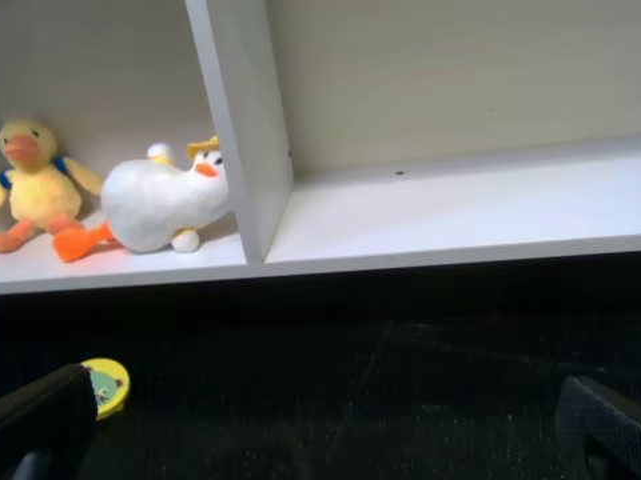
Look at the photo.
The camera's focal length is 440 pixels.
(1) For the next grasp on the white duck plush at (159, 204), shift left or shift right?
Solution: Left
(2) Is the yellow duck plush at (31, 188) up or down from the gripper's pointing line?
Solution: Down
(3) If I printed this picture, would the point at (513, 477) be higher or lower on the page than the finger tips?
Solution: Lower
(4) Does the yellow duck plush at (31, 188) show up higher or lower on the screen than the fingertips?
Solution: Higher
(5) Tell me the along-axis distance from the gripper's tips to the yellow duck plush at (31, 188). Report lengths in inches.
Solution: 12.6 inches
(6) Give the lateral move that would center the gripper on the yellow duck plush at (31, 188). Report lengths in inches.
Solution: Left: 10.6 inches
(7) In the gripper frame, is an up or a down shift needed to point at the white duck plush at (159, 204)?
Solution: Down
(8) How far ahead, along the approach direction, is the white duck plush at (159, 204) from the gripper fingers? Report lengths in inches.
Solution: 9.5 inches
